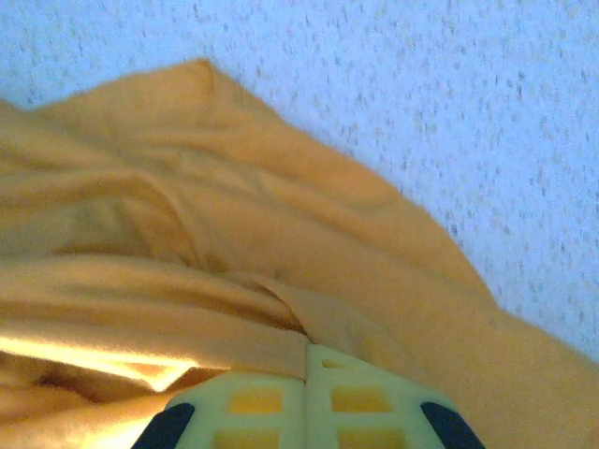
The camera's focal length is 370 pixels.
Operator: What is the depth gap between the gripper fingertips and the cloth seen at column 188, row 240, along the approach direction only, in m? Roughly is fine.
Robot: 0.08 m
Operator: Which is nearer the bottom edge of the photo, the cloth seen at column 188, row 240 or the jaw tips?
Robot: the jaw tips
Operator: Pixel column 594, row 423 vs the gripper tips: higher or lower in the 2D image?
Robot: lower
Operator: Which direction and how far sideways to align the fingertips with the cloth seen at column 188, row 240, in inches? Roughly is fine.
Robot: left 2 in
